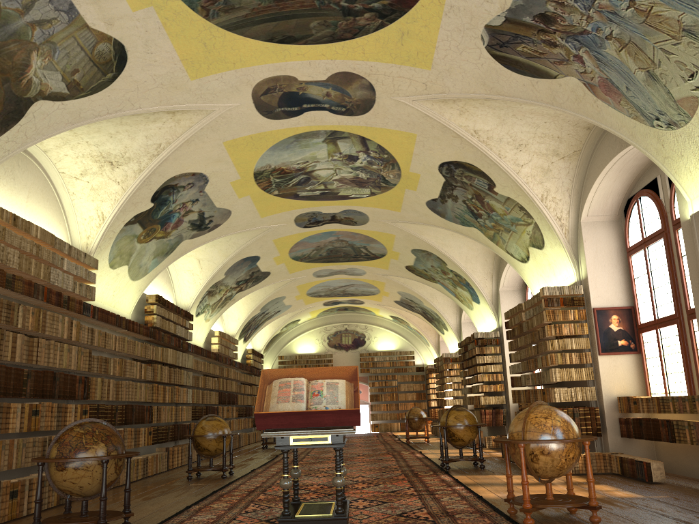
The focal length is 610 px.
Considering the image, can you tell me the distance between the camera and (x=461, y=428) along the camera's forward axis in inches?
544

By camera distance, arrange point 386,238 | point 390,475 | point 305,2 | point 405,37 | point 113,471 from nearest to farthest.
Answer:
point 113,471 → point 305,2 → point 405,37 → point 390,475 → point 386,238

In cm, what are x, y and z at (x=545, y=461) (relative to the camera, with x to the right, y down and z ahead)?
(236, 226, 729)

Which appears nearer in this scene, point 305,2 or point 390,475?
point 305,2

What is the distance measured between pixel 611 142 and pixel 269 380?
26.7 ft

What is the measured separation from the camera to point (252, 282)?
2448 cm

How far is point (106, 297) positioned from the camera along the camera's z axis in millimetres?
14851

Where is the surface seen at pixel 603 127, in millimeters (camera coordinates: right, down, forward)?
(4042, -2342, 9647)

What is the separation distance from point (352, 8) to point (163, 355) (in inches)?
460

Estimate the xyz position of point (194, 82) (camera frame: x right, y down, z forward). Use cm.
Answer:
(-275, -341, 1075)

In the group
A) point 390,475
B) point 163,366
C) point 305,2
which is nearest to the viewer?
point 305,2

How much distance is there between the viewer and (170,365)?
61.3 feet

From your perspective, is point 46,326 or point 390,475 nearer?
point 46,326

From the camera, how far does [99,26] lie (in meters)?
8.67

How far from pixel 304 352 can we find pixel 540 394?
1019 inches

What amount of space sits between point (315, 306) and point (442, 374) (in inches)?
369

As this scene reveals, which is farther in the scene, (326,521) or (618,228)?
(618,228)

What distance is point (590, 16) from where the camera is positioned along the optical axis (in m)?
7.99

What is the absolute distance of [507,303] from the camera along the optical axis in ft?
68.3

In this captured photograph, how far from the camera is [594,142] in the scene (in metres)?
12.2

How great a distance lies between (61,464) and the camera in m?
7.32

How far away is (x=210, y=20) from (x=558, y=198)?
806 cm

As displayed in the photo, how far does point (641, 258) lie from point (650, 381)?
8.17ft
